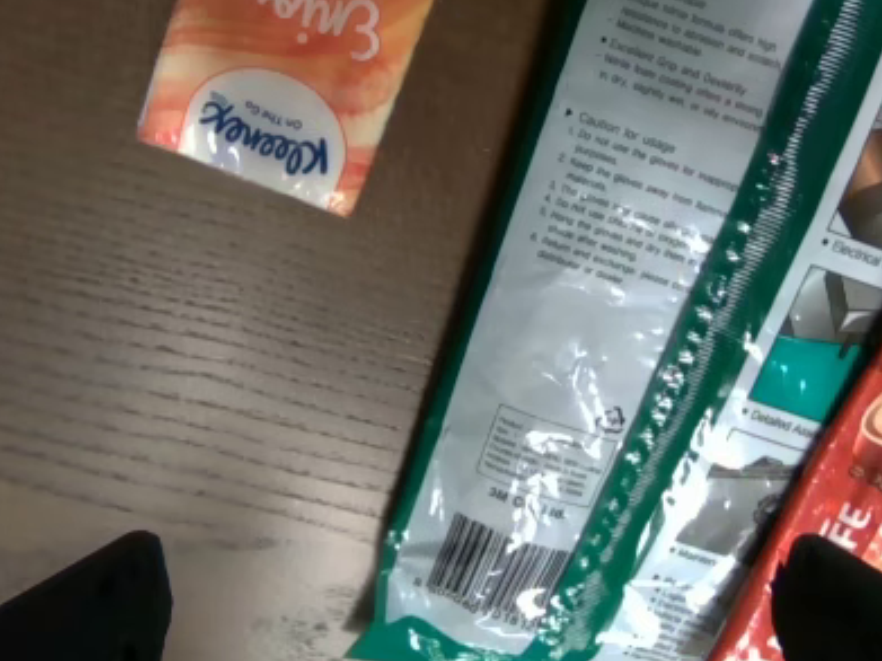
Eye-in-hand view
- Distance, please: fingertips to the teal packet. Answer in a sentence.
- It measures 119 millimetres.
